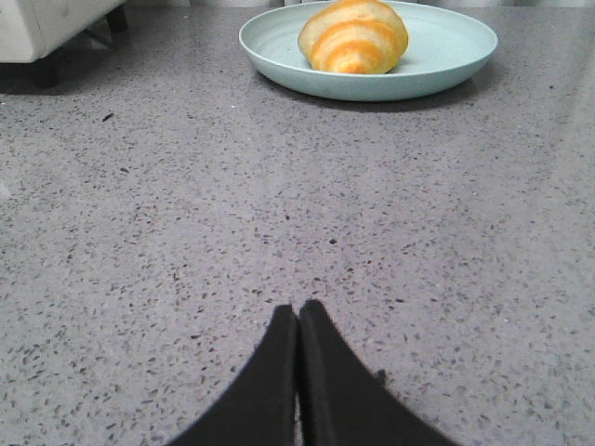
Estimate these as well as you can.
est. distance point [136, 177] to the striped golden bread seen at [353, 35]:
0.181 m.
point [119, 409] depth value:
0.145 m.
the striped golden bread seen at [353, 35] range from camera:
0.324 m.
less depth (point [144, 409] vs point [257, 163]):
Point [144, 409].
point [356, 305] camera range:
0.178 m.
point [136, 177] observed depth:
0.251 m.
